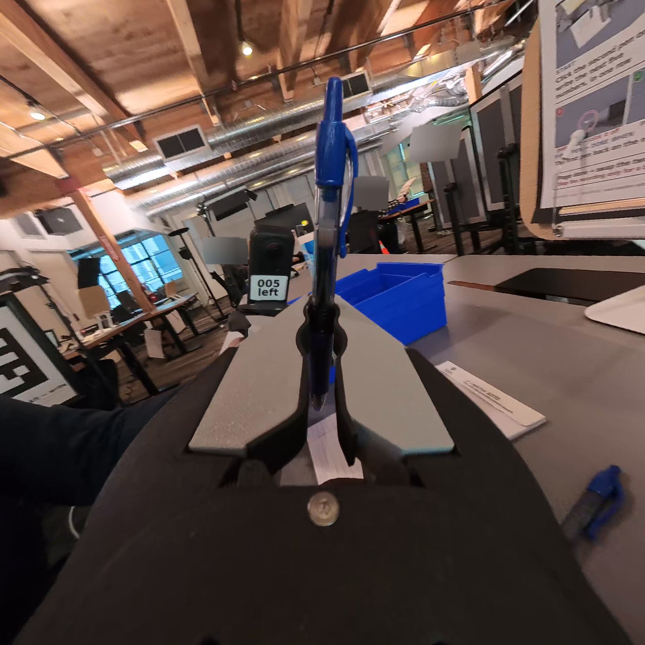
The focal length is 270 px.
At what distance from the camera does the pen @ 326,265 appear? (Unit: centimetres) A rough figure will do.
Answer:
11 cm, roughly.
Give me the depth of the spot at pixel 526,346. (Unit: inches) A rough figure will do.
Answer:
Roughly 13 in from the viewpoint.
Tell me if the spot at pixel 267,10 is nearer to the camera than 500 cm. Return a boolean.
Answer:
True
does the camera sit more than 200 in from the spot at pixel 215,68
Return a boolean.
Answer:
False
